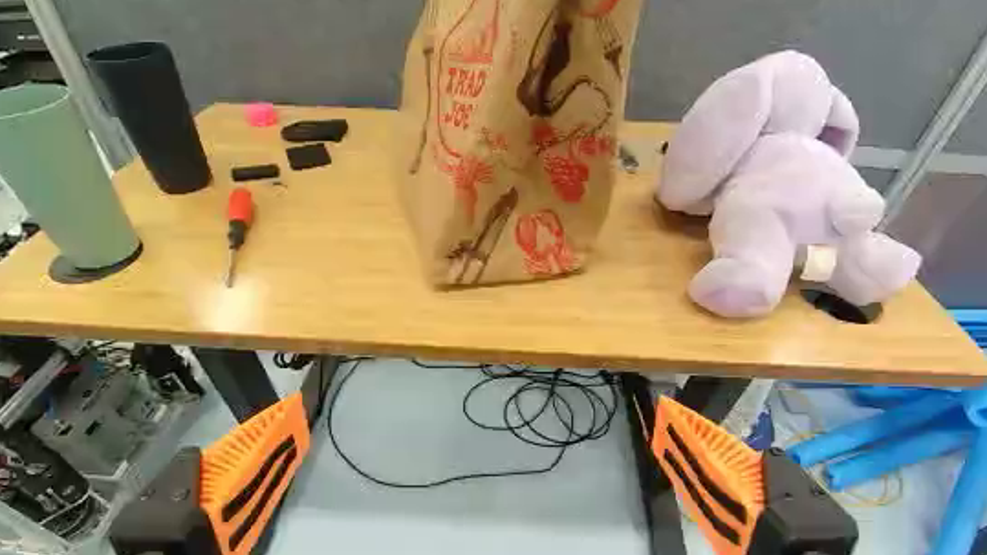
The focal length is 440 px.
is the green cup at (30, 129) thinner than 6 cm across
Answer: No
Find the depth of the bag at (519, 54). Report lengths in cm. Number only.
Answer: 32.2
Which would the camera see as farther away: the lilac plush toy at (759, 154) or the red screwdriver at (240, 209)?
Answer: red screwdriver
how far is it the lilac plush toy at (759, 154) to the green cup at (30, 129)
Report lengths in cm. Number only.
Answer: 69.5
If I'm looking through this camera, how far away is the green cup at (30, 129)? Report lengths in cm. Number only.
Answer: 37.1
